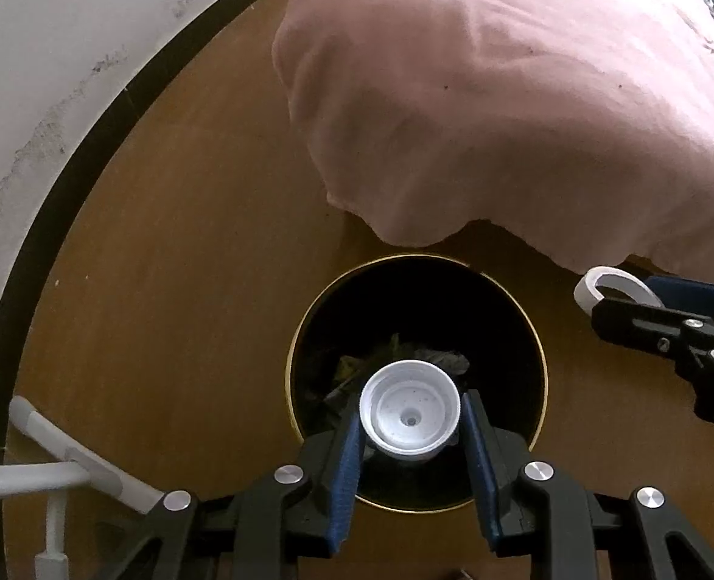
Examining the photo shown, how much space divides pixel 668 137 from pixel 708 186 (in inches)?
2.90

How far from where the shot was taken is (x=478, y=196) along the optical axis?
1.103ft

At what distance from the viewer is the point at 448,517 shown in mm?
474

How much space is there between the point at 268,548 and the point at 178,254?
2.076ft

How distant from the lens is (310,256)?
604 millimetres

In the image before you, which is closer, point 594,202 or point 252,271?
point 594,202

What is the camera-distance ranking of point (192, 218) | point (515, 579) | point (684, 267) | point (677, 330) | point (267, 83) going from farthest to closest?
point (267, 83)
point (192, 218)
point (515, 579)
point (684, 267)
point (677, 330)

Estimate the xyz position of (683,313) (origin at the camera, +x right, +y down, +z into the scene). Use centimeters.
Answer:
(11.6, 0.7, 9.6)

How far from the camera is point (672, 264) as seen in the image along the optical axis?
1.147ft

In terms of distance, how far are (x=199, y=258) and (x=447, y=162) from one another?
0.458 m

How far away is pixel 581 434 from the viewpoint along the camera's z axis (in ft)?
1.677

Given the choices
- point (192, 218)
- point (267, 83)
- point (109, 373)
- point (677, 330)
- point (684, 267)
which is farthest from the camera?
point (267, 83)

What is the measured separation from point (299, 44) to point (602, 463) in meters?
0.736

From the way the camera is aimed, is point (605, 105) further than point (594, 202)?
No

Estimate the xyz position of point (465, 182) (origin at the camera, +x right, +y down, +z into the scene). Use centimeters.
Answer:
(9.5, -9.8, 31.6)

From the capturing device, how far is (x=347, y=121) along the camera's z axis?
0.326 meters

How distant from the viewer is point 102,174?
655 millimetres

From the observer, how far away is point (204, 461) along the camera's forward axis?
48.7 cm

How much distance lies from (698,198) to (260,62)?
915mm

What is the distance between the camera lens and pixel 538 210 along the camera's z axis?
32.8 centimetres

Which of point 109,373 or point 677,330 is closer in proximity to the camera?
point 677,330

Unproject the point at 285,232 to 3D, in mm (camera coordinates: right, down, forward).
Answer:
(-121, -96, 618)

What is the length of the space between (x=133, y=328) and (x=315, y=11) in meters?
0.535
